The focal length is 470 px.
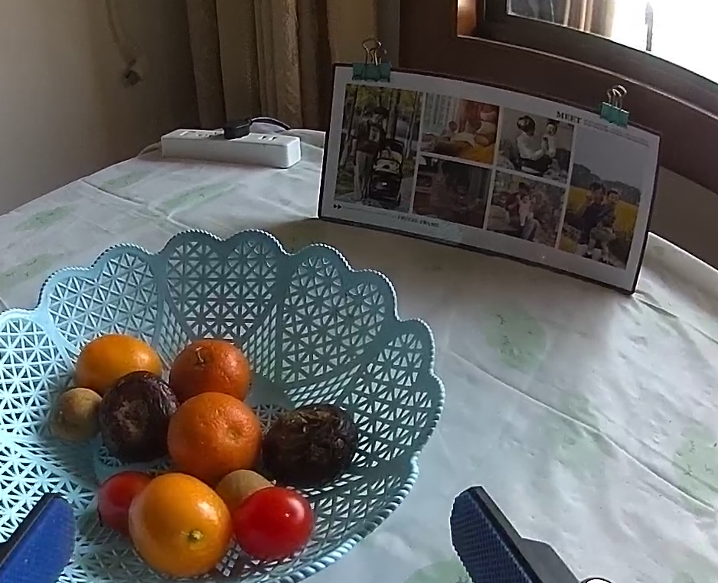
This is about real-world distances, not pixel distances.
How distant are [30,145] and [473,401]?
2.731 ft

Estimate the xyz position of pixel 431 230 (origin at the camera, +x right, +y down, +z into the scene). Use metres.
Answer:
(0.064, -0.054, 0.408)

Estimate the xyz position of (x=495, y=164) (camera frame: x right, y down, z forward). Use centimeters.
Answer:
(11.9, -10.9, 38.1)

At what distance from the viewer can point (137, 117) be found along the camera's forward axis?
83.1 cm

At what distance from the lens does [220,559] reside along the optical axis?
133 mm

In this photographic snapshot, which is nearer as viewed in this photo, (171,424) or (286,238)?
(171,424)

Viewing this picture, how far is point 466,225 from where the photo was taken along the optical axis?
400 millimetres

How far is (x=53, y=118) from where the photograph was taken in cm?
68.8

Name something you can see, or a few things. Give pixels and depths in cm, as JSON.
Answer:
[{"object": "fruit basket", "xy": [207, 283], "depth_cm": 27.1}]

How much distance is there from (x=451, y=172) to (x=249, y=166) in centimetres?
25.9

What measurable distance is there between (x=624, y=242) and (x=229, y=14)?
0.784 meters

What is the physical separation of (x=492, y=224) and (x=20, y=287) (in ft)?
1.305

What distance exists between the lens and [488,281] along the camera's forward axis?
1.183 ft

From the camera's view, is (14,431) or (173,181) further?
(173,181)

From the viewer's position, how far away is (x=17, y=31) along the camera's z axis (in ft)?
1.845

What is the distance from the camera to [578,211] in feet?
1.224

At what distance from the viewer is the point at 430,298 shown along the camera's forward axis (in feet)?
1.095

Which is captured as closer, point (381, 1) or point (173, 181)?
point (173, 181)
